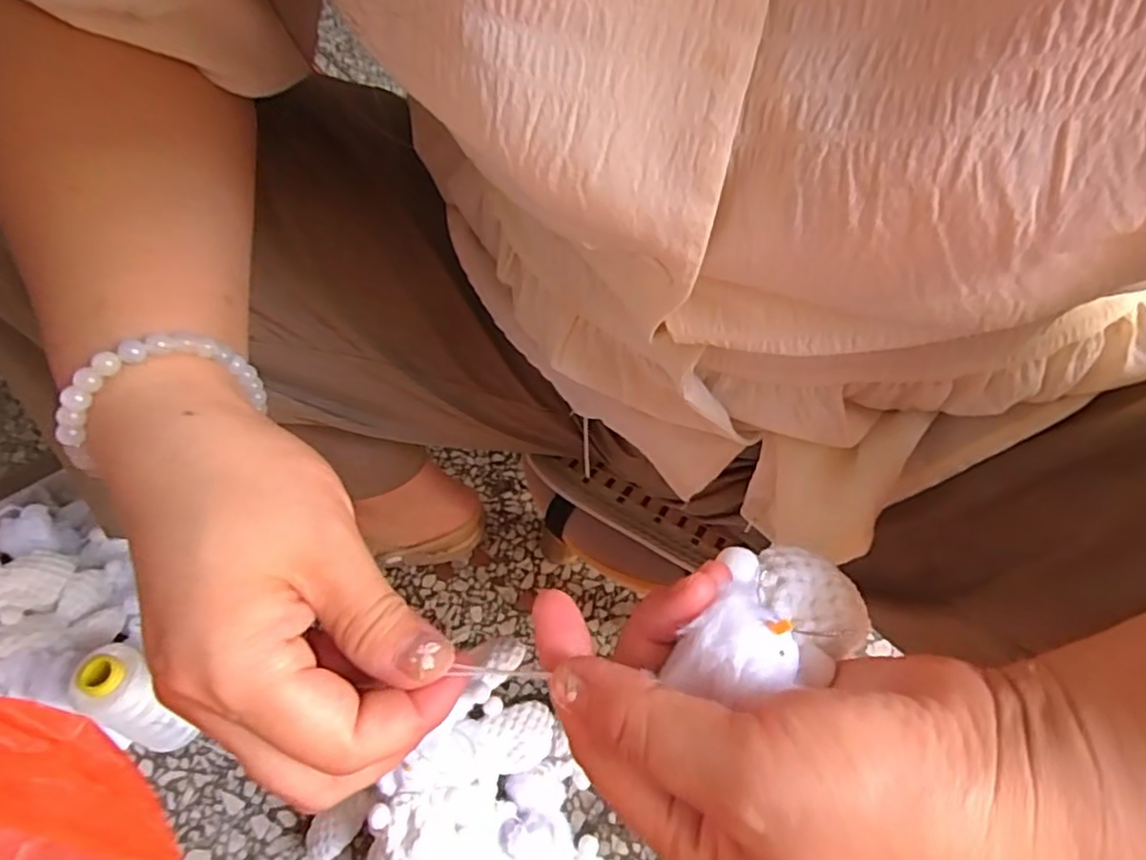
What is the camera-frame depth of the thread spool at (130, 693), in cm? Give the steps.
Edges: (90, 653), (164, 753)
Physical size parallel to the image plane ≈ 8.9 cm
Size in the image = √((164 - 90)² + (753 - 653)²) = 124 px
Focal length ≈ 660 px
Distance from the camera = focal length · physical size / size in the image = 660 · 8.9 / 124 = 47.4 cm
